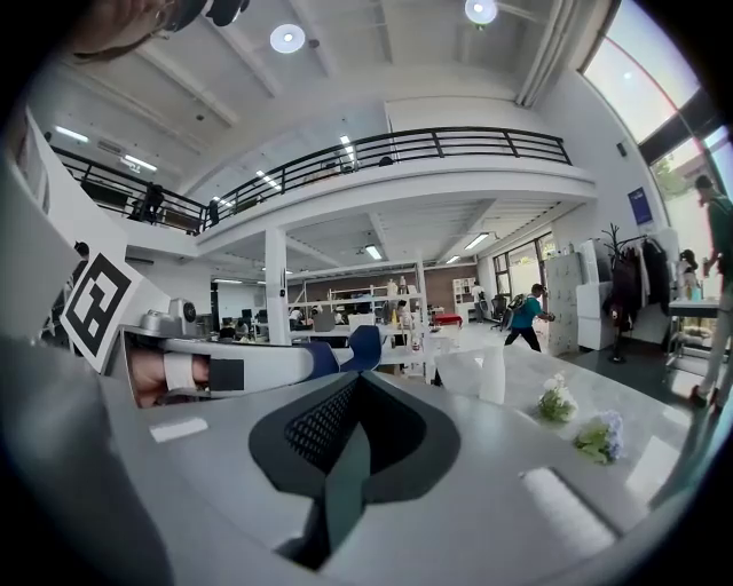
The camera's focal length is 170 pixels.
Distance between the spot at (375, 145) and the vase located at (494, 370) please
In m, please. approx. 3.18 m
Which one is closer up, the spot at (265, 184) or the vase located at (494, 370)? the vase located at (494, 370)
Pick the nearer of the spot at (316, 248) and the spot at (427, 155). the spot at (427, 155)
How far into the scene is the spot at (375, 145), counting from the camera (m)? approx. 2.33 m
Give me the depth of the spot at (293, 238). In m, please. approx. 3.67 m
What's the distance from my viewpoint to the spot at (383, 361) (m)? approx. 2.01 m
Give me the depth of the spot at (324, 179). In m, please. approx. 2.46 m
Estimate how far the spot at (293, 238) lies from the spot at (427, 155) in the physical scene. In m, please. approx. 3.08 m
